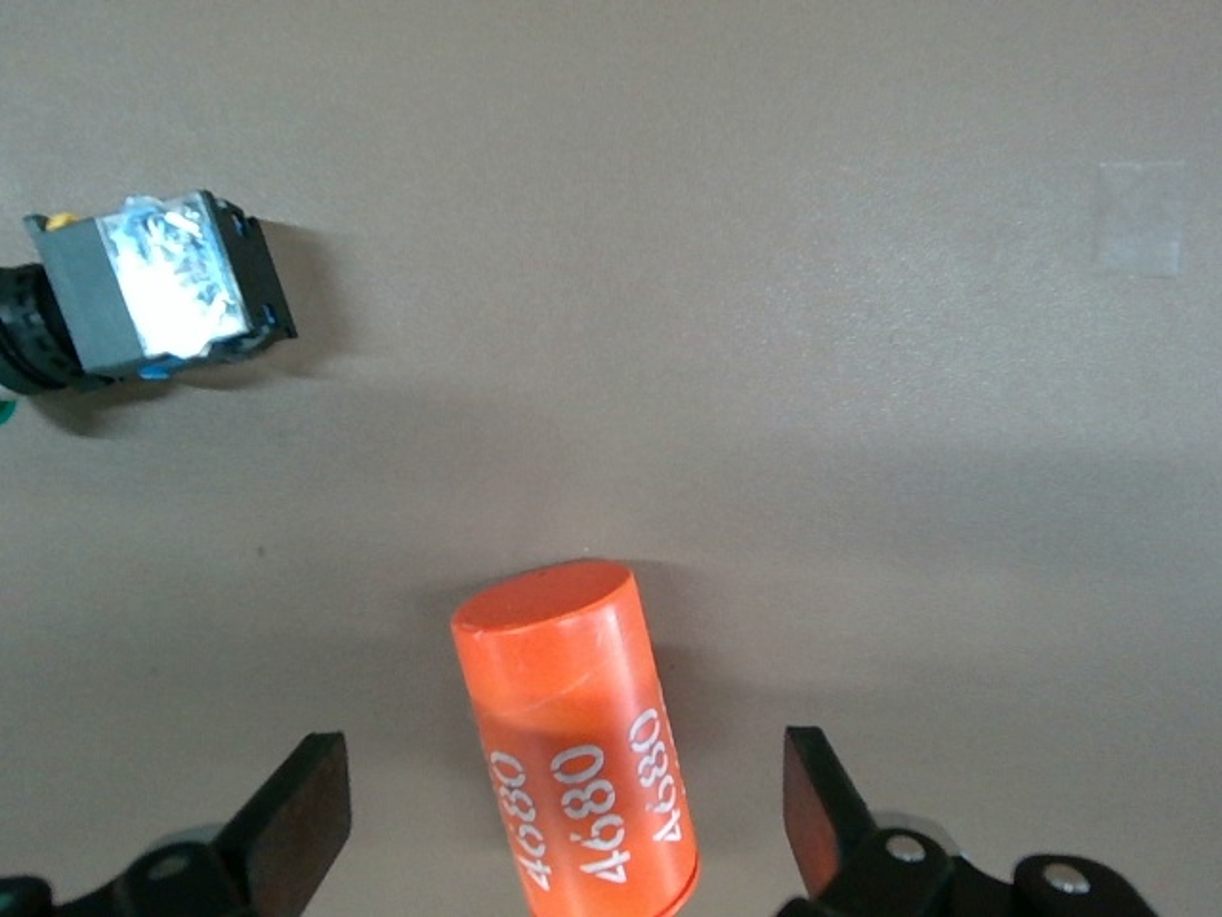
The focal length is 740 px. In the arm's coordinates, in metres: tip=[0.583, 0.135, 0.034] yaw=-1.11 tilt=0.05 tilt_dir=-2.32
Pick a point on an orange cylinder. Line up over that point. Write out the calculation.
Orange cylinder: pixel (554, 644)
Spot straight below the gripper: (571, 741)
Error right in the picture ≈ -0.002 m
Error up in the picture ≈ 0.022 m
Picture right, in the arm's axes = (cos(yaw), sin(yaw)) = (cos(-1.11), sin(-1.11)) = (0.445, -0.896)
Picture up, in the arm's axes = (-sin(yaw), cos(yaw)) = (0.896, 0.445)
Move = error right × picture right + error up × picture up = -0.002 × (0.445, -0.896) + 0.022 × (0.896, 0.445) = (0.019, 0.012) m
New position = tip + move = (0.583, 0.135) + (0.019, 0.012) = (0.602, 0.147) m
Length of the move = √(0.019² + 0.012²) = 0.022 m
Lined up before the move (within 0.02 m)? 0.022 ≥ 0.02, so no
